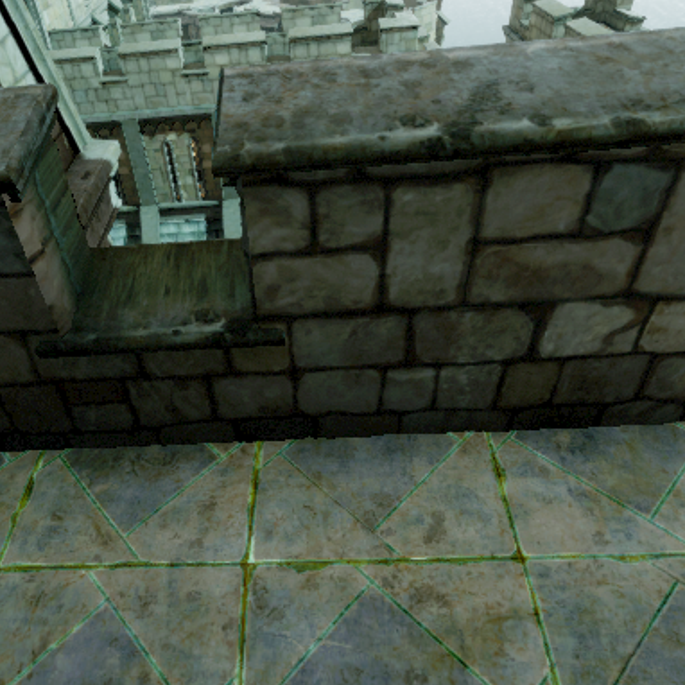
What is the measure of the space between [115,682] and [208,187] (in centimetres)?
2091

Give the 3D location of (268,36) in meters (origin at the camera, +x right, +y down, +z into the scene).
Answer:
(-2.86, -11.47, 21.01)

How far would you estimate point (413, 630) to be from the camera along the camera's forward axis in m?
2.40

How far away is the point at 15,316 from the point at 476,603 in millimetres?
2321

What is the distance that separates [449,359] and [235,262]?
1.13 meters

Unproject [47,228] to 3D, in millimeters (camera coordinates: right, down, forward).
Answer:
(-1290, -500, 2334)

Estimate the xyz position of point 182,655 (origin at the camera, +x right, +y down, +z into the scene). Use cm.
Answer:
(-66, 126, 227)

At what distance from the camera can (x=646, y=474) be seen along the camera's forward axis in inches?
118

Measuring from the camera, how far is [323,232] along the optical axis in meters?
2.25

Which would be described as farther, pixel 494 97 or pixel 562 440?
pixel 562 440

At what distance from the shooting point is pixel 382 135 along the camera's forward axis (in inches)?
80.4

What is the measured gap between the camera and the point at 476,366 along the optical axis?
9.32ft

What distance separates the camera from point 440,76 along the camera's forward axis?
90.1 inches

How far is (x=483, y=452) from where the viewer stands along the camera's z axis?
3068 millimetres

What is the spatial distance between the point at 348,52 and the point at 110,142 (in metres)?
14.7

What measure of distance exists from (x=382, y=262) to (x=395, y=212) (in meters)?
0.23

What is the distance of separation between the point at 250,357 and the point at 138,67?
62.2 feet

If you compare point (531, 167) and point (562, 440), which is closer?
point (531, 167)

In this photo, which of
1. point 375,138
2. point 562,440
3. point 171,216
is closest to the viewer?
point 375,138

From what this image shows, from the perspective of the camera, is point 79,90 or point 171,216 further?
point 171,216

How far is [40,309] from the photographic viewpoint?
2365 millimetres

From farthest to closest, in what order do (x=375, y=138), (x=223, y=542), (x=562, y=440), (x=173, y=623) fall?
(x=562, y=440), (x=223, y=542), (x=173, y=623), (x=375, y=138)

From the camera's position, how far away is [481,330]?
8.82 ft
